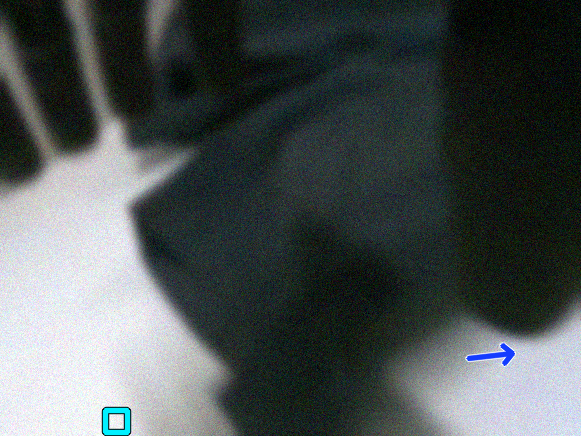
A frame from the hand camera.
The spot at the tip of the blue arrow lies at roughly 21.9 cm from the camera.
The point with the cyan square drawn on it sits 27.0 cm from the camera.
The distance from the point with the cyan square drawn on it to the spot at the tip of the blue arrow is 17.9 cm.
